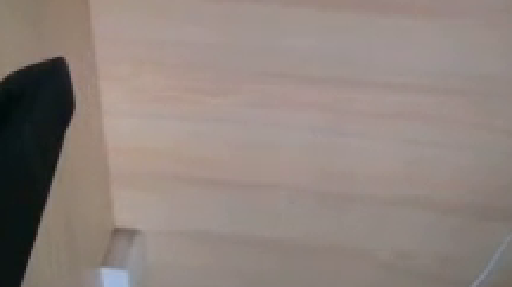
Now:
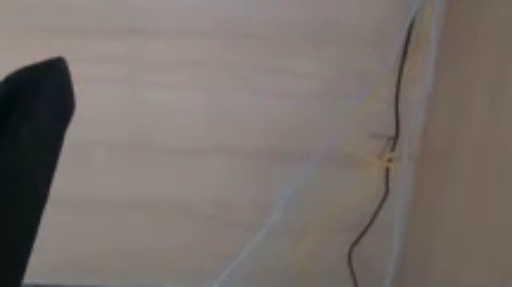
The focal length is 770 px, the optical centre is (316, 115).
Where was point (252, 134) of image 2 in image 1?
[450, 188]
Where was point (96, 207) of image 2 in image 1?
[274, 252]
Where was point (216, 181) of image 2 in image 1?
[404, 232]
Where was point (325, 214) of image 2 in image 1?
[509, 270]
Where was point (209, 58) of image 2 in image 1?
[421, 112]
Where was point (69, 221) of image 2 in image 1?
[245, 264]
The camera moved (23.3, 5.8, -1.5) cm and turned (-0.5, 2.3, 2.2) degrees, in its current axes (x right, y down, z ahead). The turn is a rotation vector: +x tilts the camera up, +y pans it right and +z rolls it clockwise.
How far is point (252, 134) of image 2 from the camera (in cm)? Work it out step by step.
In image 1: (450, 188)
Lens distortion: small
With the camera's turn undone = (450, 188) rotated by (0.5, -2.3, -2.2) degrees = (421, 176)
Disparity in x = 421 - 252 = 169 px
Pixels from centre = 421 - 316 = 105 px
Depth = (focal length * move right - pixels from centre * move ahead) / disparity = (770 * 23.3 - 105 * (-1.5)) / 169 = (17941 - (-157.5)) / 169 = 18098.5 / 169 = 107.1 cm
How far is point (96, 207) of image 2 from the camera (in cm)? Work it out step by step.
In image 1: (274, 252)
Lens distortion: small
With the camera's turn undone = (274, 252) rotated by (0.5, -2.3, -2.2) degrees = (248, 248)
Disparity in x = 248 - 96 = 152 px
Pixels from centre = 248 - 316 = -68 px
Depth = (focal length * move right - pixels from centre * move ahead) / disparity = (770 * 23.3 - (-68) * (-1.5)) / 152 = (17941 - 102) / 152 = 17839 / 152 = 117.4 cm
